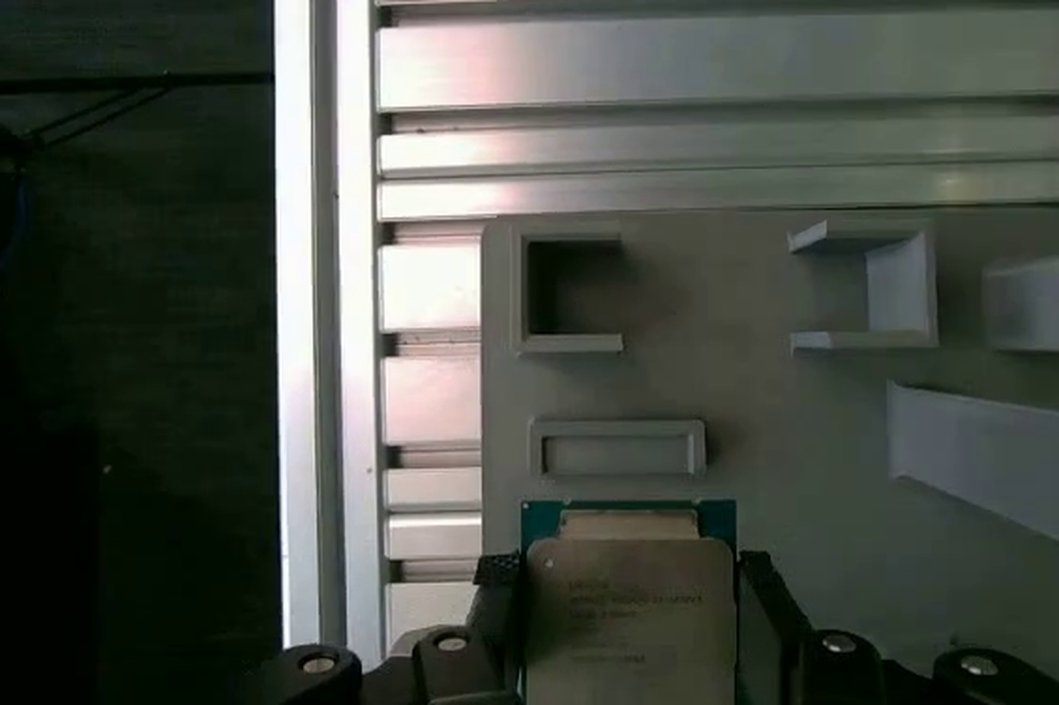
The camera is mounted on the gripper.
Suppose someone pokes the grey fixture plate at pixel (x=812, y=400) so it slides right in the picture; does it go toward the centre or away from the centre of the frame? -> away from the centre
Which would a tape measure from the camera show a smaller reading for, the cpu or the shallow rectangular pocket? -> the cpu
